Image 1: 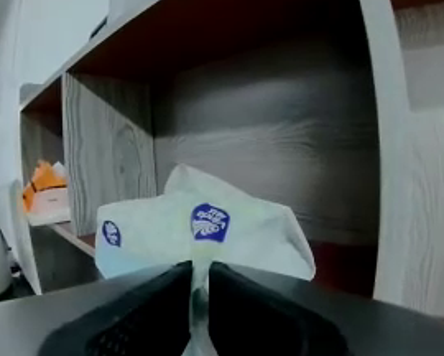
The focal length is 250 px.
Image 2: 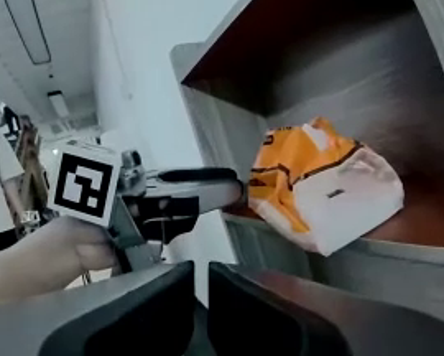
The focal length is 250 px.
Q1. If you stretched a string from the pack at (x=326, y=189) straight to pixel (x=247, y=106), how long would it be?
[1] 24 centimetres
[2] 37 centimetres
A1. 1

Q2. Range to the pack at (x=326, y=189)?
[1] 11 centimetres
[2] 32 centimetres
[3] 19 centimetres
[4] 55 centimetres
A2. 3

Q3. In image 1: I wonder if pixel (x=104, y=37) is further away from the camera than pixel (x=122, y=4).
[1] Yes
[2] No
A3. 2

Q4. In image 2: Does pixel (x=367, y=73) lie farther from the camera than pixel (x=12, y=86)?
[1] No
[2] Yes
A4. 1

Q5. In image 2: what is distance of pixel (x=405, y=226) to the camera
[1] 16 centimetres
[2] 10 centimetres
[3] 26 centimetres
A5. 1

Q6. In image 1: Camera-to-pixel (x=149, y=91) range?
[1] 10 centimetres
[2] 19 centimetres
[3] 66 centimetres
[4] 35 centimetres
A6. 4

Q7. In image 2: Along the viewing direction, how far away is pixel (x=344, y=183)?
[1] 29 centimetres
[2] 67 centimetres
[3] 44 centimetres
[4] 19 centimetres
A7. 4

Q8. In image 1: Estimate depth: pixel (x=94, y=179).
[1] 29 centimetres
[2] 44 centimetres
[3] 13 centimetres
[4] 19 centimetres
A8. 1

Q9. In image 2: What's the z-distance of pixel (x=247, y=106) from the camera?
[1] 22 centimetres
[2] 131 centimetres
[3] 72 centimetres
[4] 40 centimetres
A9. 4

